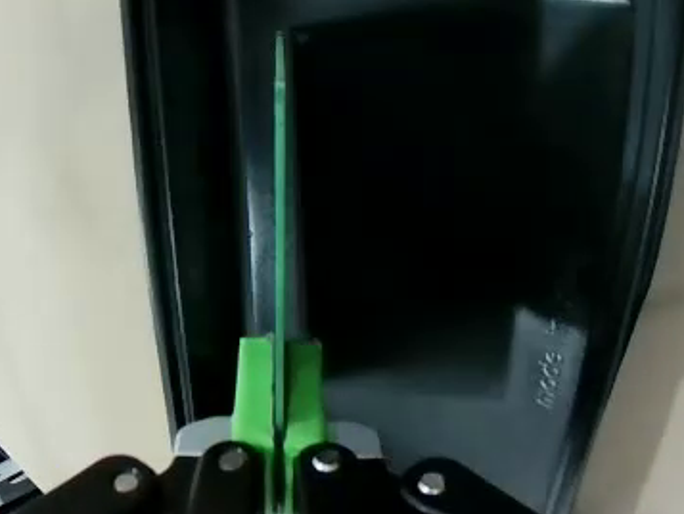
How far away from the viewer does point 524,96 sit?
0.14m

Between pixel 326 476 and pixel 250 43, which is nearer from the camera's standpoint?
pixel 326 476

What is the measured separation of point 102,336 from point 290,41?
0.20m

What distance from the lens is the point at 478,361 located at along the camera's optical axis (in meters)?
0.17

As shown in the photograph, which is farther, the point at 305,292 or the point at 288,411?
the point at 305,292

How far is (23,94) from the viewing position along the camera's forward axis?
0.28m

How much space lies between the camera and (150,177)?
0.18 m

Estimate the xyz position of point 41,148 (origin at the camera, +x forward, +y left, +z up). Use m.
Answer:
(0.291, 0.138, 0.049)

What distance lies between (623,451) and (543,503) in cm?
3.0

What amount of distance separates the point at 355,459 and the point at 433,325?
7.2cm

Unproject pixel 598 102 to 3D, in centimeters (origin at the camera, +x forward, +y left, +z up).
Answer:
(12.9, -5.2, 3.0)

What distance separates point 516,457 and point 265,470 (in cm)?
8.7

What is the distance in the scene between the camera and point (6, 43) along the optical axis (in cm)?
28.2

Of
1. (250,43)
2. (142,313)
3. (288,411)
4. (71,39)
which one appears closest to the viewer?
(288,411)

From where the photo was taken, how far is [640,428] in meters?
0.15

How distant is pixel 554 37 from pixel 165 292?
0.436 feet

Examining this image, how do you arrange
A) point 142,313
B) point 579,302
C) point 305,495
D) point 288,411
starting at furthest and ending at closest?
point 142,313 → point 579,302 → point 288,411 → point 305,495

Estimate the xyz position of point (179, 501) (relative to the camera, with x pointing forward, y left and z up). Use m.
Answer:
(0.102, 0.025, -0.039)

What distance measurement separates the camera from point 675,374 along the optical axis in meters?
0.14

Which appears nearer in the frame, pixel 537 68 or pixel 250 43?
pixel 537 68

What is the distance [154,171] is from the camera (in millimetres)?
186

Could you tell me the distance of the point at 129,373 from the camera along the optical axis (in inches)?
12.15

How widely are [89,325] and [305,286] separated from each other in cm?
16.5
